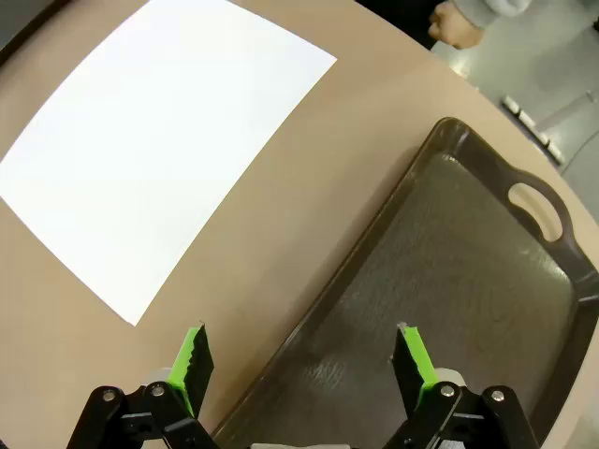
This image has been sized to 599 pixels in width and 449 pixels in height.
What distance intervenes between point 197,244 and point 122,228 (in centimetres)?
6.3

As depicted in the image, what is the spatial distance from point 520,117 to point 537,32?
0.947 m

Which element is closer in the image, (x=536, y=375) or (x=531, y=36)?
(x=536, y=375)

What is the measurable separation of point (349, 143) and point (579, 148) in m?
2.149

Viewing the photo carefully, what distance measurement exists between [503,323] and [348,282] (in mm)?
160

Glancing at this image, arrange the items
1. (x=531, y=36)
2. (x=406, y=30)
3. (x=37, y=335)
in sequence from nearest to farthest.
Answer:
(x=37, y=335) → (x=406, y=30) → (x=531, y=36)

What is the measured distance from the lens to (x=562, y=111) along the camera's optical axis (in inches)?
61.22

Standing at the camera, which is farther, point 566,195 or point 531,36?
point 531,36

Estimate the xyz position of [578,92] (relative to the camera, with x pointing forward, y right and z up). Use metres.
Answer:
(1.649, 1.956, 1.011)

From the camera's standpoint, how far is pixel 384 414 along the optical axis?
0.789 feet

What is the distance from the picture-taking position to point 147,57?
0.879 feet

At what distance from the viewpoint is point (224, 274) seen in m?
0.247

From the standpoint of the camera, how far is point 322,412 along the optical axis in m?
0.235

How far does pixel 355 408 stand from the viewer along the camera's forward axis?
23.9 centimetres

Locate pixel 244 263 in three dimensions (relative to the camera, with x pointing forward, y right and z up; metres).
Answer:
(0.250, -0.043, -0.021)

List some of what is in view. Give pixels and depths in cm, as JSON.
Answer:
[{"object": "handle cut-out", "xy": [536, 199], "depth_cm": 29.8}]

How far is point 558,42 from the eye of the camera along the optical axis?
5.290 ft

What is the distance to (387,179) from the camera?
11.04 inches
